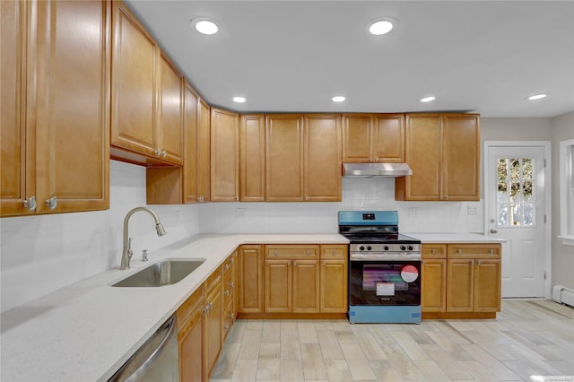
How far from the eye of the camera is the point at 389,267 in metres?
3.02

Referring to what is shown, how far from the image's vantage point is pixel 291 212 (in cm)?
368

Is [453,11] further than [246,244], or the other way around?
[246,244]

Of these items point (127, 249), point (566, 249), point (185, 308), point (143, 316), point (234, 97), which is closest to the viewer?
point (143, 316)

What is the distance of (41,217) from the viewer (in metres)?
1.36

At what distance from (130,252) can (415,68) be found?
2.59 metres

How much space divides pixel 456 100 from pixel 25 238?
3748mm

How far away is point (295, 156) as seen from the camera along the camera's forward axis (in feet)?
11.1

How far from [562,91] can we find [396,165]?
1.71m

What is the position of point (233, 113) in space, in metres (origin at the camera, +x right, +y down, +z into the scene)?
(-0.65, -0.95, 3.36)

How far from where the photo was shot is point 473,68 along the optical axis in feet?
7.41

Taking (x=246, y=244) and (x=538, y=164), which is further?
(x=538, y=164)

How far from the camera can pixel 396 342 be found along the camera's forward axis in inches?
104

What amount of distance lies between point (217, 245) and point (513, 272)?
153 inches

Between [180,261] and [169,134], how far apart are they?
99 centimetres

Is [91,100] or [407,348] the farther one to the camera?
[407,348]

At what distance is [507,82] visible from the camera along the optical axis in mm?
2555

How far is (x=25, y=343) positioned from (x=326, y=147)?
3.02 m

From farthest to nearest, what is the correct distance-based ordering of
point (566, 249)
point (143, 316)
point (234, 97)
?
point (566, 249)
point (234, 97)
point (143, 316)

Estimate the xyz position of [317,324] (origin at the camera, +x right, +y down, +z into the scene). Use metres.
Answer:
(0.34, 1.47, 3.02)

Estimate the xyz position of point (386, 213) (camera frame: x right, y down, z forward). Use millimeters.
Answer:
(1310, 302, 3623)

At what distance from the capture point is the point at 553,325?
116 inches

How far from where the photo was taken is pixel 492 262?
3.09 m
